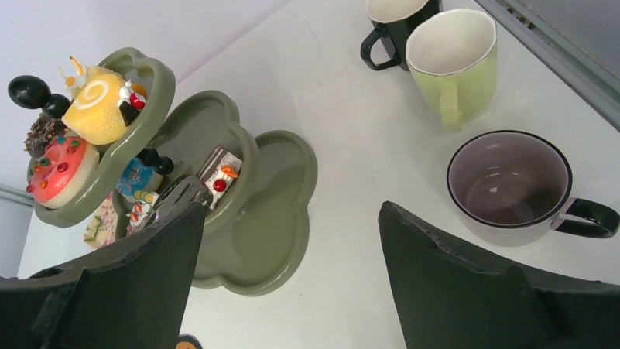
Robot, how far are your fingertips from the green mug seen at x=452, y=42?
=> The gap is 31.0 cm.
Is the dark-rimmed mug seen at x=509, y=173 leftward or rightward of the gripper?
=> Pretty sure it's right.
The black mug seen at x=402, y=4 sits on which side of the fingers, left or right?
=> Right!
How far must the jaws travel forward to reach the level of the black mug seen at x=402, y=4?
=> Around 31.3 cm to go.
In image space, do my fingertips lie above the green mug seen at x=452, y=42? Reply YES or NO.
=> NO.
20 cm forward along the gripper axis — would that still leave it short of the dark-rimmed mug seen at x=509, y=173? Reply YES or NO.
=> NO
